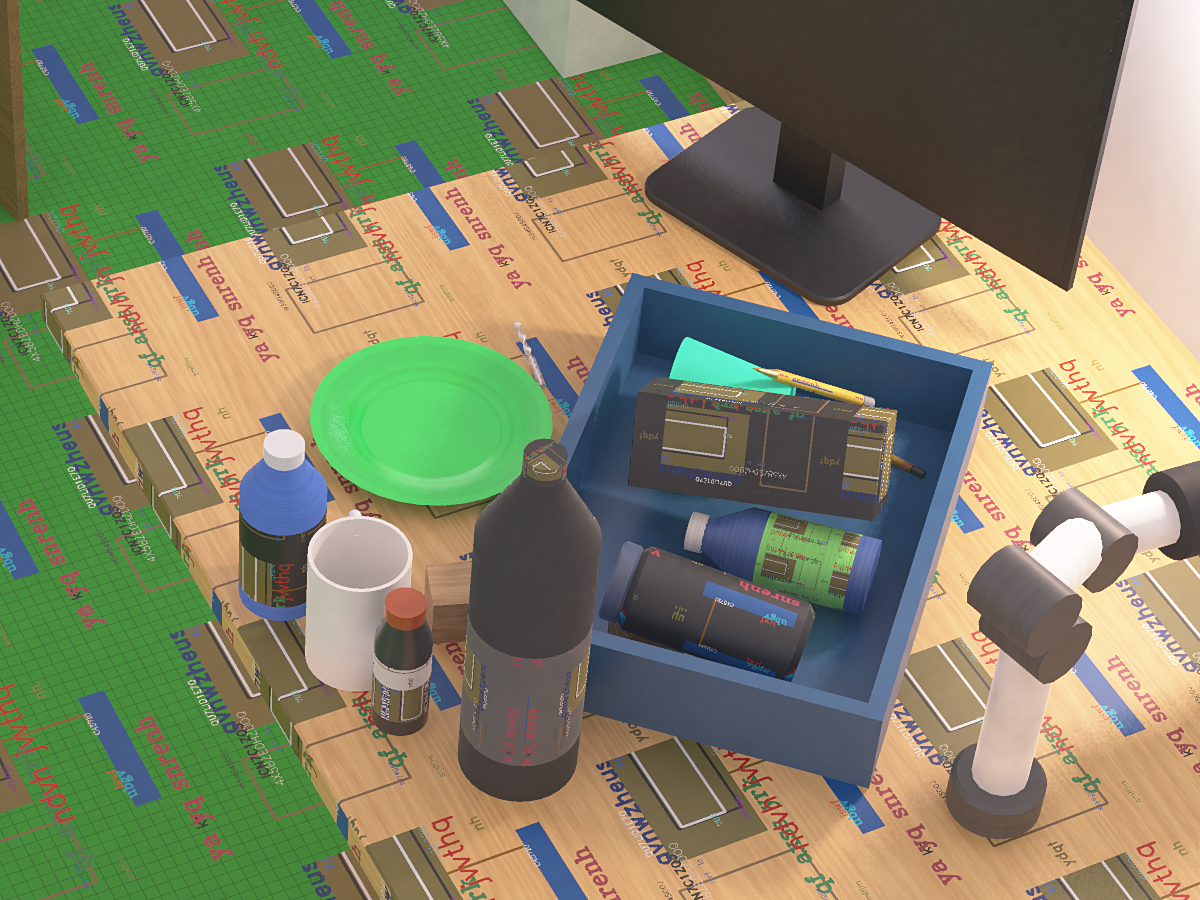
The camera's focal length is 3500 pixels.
For the jar seen at x=706, y=612 and the spot at x=807, y=125, whose distance to the camera is larger?

spot at x=807, y=125

Depth of the bottle seen at x=279, y=527 from the viewer? I need it in m. Just the number.

2.57

What depth would a depth sensor at the camera report for the mug seen at x=351, y=595? I need it in m. Just the number.

2.52

I want to know how far the spot at x=379, y=415 is from the camera. I need it in m. Just the number.

2.80

Camera-to-spot at x=1160, y=358 range? I need it in m. Just the number.

2.93

Estimate the distance that separates the spot at x=864, y=757 and the mug seen at x=351, y=595. I need it in m. Just the number.

0.39

1 meter: is the box seen at x=762, y=448 farther than that from the camera?

yes

